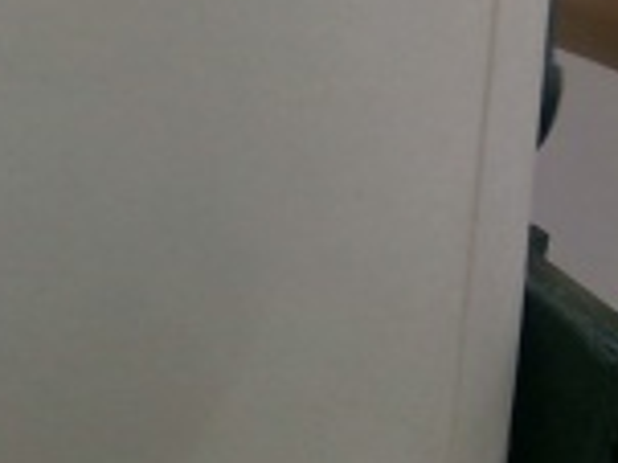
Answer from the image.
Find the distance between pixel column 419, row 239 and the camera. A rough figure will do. Approximately 7 cm
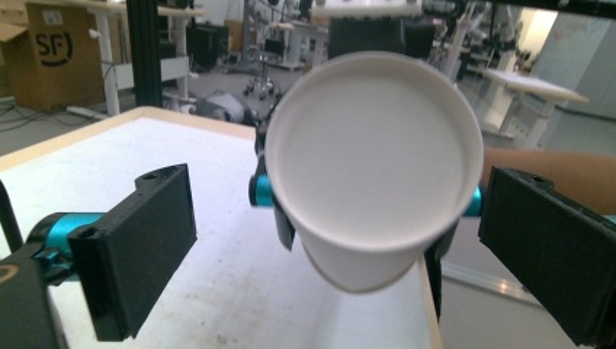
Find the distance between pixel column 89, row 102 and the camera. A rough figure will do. Approximately 229 cm
